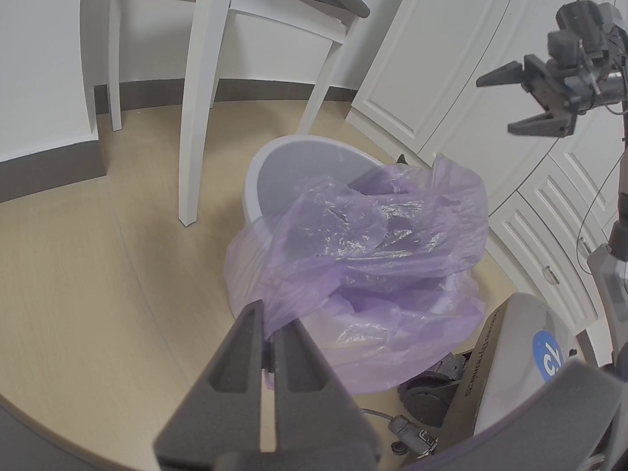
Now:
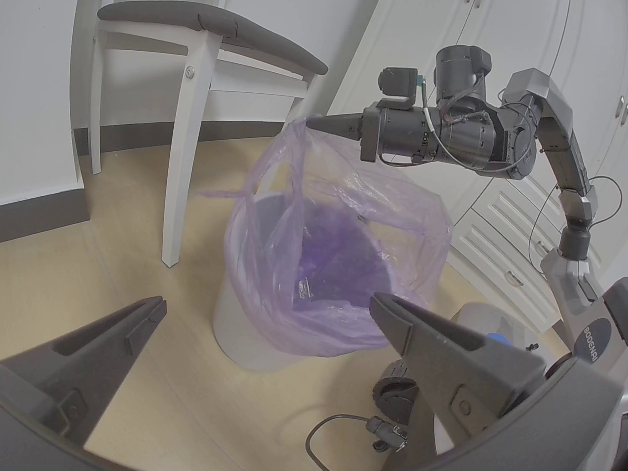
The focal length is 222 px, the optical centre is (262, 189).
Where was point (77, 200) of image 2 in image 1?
[92, 153]
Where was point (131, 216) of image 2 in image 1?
[149, 172]
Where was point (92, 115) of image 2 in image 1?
[111, 69]
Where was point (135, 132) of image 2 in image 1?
[158, 88]
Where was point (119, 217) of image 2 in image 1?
[137, 173]
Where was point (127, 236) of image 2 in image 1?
[143, 192]
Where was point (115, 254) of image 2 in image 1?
[129, 210]
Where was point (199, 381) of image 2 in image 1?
[207, 354]
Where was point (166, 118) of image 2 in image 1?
hidden
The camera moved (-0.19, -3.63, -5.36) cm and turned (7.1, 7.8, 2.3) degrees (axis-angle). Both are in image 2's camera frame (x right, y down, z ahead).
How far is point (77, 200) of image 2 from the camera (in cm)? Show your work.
Match in image 1: (92, 153)
Lens distortion: too large to triangulate
Estimated depth ≈ 38.1 cm
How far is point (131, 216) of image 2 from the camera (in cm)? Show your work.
Match in image 1: (149, 172)
Lens distortion: too large to triangulate
Estimated depth ≈ 48.7 cm
